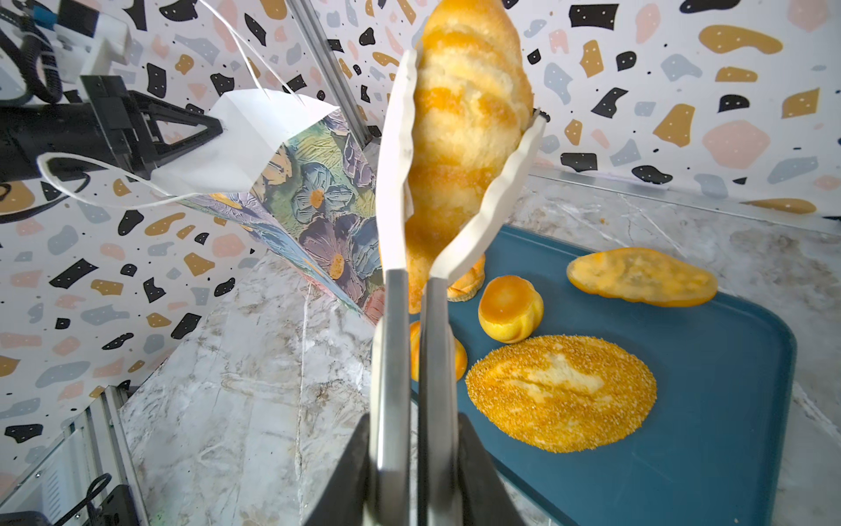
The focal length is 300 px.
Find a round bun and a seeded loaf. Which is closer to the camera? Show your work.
Round bun: pixel (509, 307), depth ≈ 32.6 cm
Seeded loaf: pixel (562, 391), depth ≈ 26.0 cm
Comparison: 26.0 < 32.6
Closer: seeded loaf
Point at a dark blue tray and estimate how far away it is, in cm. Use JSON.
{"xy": [728, 387], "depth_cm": 27.6}
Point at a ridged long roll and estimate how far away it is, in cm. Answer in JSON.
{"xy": [469, 114], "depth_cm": 12.7}
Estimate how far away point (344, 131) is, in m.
0.271
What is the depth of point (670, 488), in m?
0.251
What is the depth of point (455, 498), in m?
0.067
